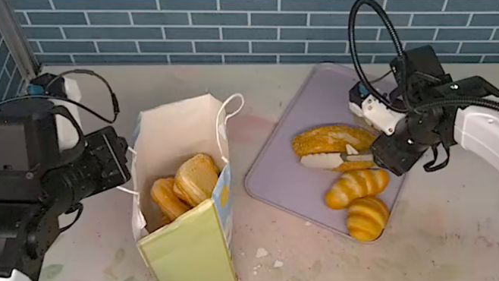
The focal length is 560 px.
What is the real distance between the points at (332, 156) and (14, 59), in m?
0.753
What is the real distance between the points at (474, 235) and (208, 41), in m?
0.670
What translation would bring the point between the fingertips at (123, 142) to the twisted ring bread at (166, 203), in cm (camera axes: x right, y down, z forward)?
3.7, 9.5, 9.6
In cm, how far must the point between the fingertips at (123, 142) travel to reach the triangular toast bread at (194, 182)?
13.4
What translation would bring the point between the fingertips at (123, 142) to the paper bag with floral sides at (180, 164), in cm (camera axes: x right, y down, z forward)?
5.6, 3.9, 11.3
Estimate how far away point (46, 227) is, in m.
0.510
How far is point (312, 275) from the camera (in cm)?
93.4
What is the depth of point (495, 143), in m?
0.619
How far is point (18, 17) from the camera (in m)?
1.191
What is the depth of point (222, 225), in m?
0.763
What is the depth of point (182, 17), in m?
1.195
